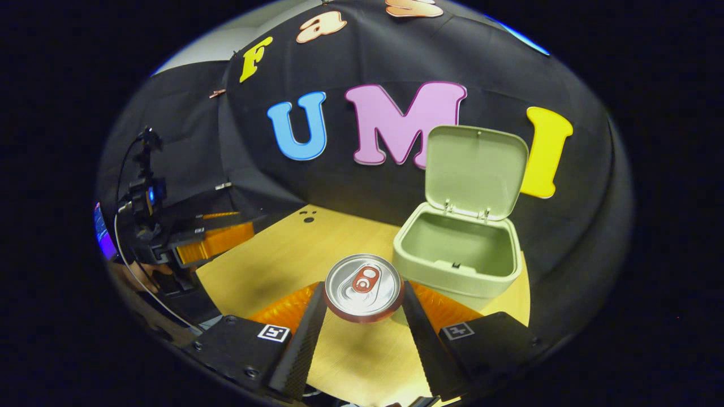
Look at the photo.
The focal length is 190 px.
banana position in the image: Not in frame.
